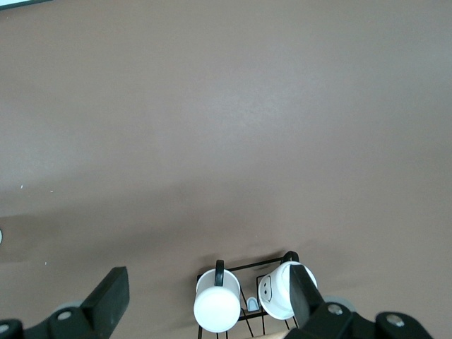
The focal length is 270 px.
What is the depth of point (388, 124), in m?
0.627
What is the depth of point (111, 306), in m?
0.127
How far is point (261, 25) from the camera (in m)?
0.589
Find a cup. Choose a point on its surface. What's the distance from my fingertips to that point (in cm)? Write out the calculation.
Where the fingertips would meet: at (209, 270), depth ≈ 16.4 cm
Cup: at (217, 300), depth ≈ 49.0 cm
Ahead = object depth - fingertip depth = 49.0 - 16.4 = 32.6 cm
Right of the fingertips ≈ -0.8 cm
Down from the fingertips ≈ 17.4 cm
Total distance = √(ahead² + right² + down²) = √(32.6² + (-0.8)² + 17.4²) = 37.0 cm
